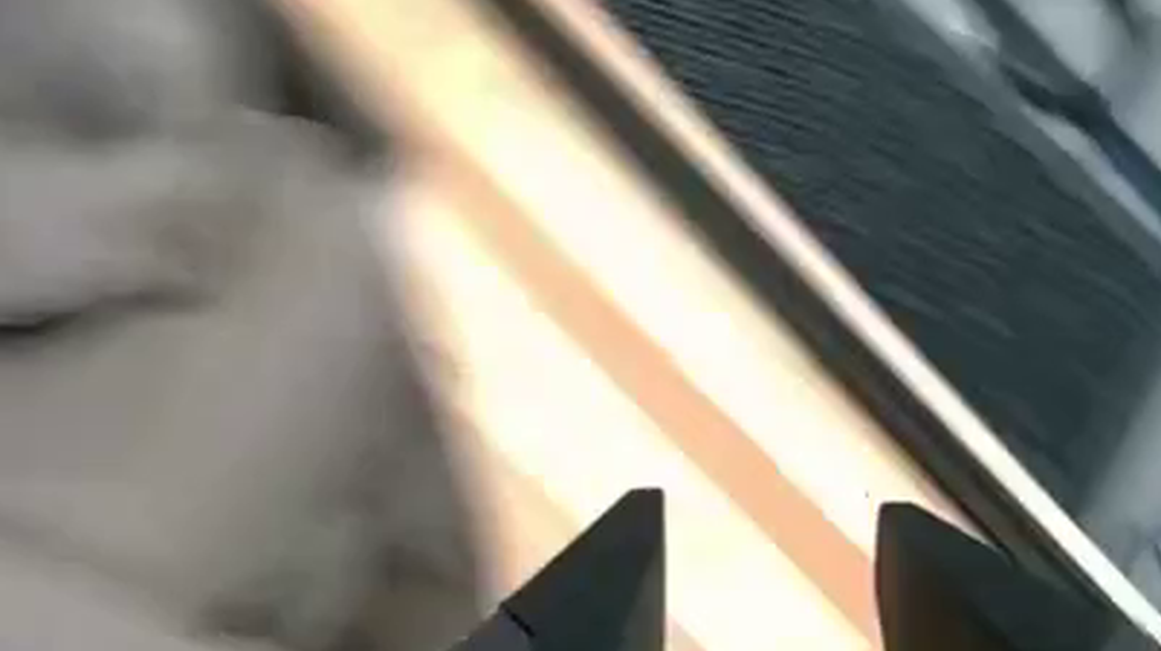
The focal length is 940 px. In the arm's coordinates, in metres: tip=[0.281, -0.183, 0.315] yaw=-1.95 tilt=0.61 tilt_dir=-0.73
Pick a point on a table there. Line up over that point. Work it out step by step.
Table there: at (765, 646)
Spot straight below the gripper: (544, 562)
Offset right in the image: about 0.105 m
Offset up in the image: about -0.039 m
Image right, in the arm's axes = (cos(yaw), sin(yaw)) = (cos(-1.95), sin(-1.95)) = (-0.370, -0.929)
Image up, in the arm's axes = (-sin(yaw), cos(yaw)) = (0.929, -0.370)
Move = offset right * image right + offset up * image up = 0.105 * (-0.370, -0.929) + (-0.039) * (0.929, -0.370) = (-0.075, -0.083) m
Goal = tip + move = (0.281, -0.183) + (-0.075, -0.083) = (0.206, -0.266) m
Length of the move = sqrt((-0.075)^2 + (-0.083)^2) = 0.112 m
Lined up before moving (within 0.02 m)? 0.112 >= 0.02, so no
